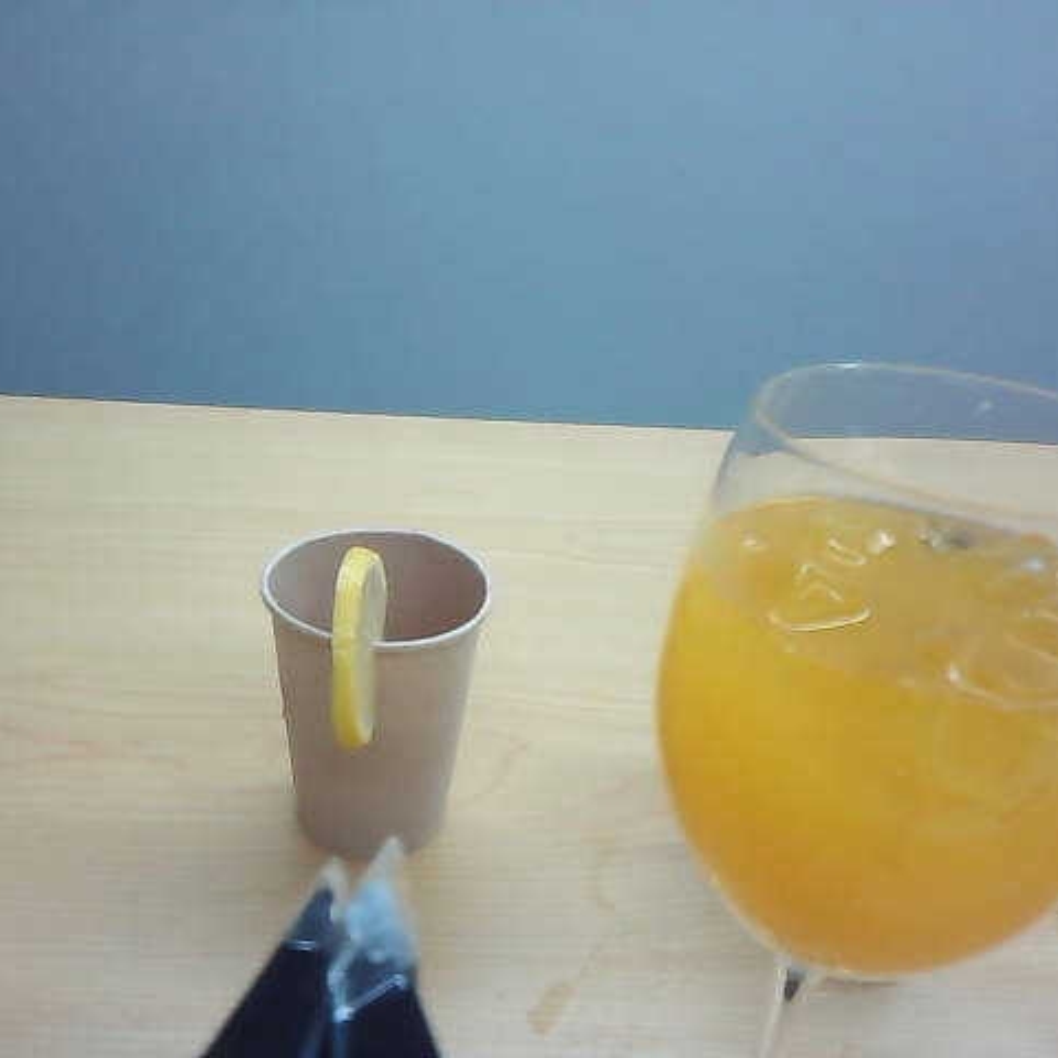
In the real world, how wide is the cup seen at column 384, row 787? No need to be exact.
0.06 meters
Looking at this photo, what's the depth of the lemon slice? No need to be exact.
0.27 meters
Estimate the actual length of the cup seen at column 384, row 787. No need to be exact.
0.11 meters
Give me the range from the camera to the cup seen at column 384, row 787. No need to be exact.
0.32 meters
